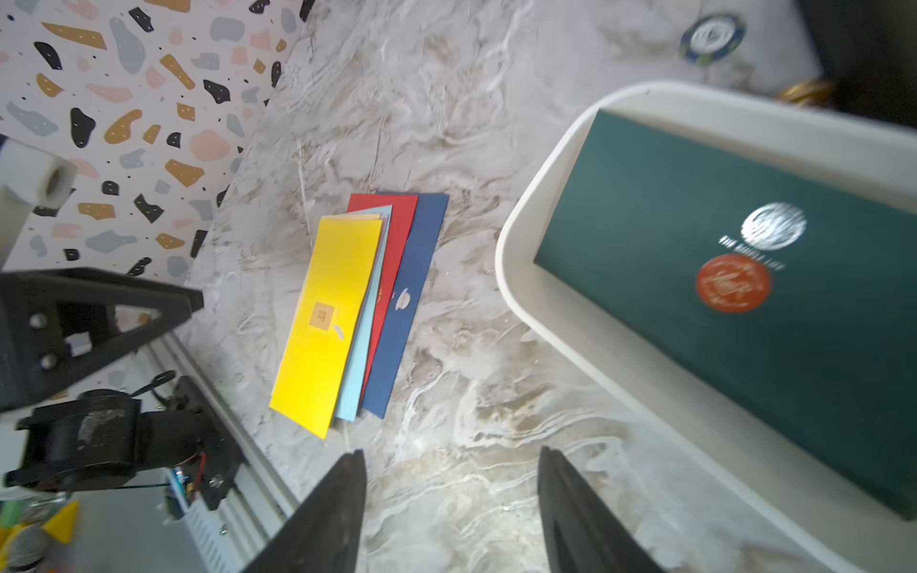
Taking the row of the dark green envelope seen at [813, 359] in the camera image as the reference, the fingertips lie below it.
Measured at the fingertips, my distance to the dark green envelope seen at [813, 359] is 0.186 m.
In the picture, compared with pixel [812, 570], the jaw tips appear higher.
